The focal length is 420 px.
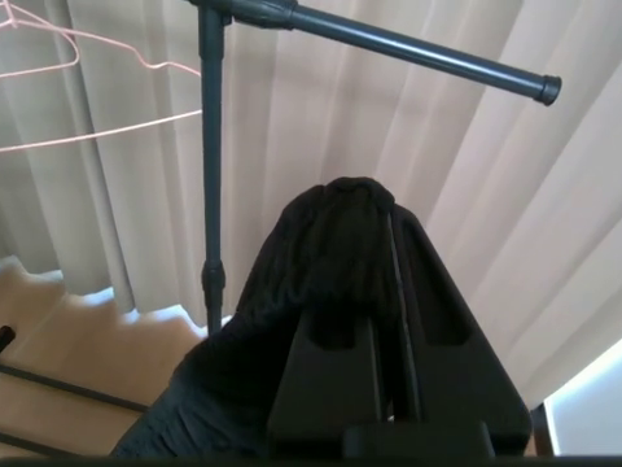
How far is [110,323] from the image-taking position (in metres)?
1.455

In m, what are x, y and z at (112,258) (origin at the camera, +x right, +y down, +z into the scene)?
(-0.571, 0.074, 1.258)

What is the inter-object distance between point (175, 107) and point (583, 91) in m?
0.777

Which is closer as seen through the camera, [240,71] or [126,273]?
[240,71]

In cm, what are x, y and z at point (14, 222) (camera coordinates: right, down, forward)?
(-87.0, -3.2, 129.7)

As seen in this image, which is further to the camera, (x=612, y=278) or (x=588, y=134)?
(x=612, y=278)

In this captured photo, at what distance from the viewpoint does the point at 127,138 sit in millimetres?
993

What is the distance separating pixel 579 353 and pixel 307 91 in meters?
1.056

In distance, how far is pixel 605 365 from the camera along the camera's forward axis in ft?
3.707

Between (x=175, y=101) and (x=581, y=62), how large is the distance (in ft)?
2.490

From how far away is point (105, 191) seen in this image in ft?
3.557

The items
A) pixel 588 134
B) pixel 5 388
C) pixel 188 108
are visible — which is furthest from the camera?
pixel 5 388

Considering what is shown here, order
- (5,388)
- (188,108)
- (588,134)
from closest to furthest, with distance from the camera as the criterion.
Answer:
(588,134)
(188,108)
(5,388)

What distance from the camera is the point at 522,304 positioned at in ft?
3.576

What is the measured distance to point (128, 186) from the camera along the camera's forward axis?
1.084 metres

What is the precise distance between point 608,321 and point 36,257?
171.7cm

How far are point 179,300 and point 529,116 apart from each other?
1.186 meters

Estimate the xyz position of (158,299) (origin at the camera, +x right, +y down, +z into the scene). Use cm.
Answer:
(-49.7, 21.6, 142.3)

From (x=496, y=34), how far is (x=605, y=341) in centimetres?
91.0

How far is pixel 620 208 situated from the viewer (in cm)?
82.6

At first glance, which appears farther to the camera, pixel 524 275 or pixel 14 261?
pixel 14 261

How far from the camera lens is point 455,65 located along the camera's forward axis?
36.9 cm

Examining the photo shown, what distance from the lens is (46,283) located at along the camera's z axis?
1529 millimetres
